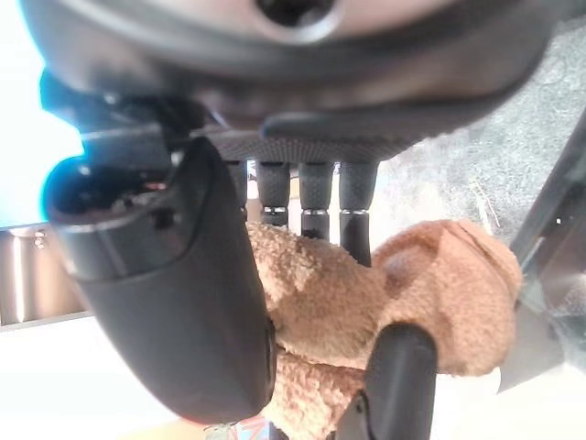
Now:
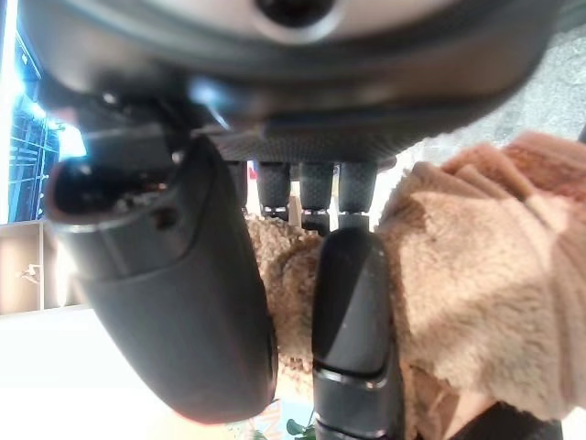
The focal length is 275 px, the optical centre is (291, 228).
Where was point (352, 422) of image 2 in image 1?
out of view
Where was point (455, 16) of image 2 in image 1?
on the gripper
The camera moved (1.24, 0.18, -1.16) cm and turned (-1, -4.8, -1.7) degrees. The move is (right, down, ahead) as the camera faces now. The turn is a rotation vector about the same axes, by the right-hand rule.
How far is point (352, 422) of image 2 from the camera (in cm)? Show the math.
Match in image 1: out of view, so can't triangulate
Depth by eye ≈ 8.7 cm
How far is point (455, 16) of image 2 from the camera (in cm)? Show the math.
Match in image 1: it moves with the camera, so can't triangulate
Depth by eye ≈ 3.8 cm
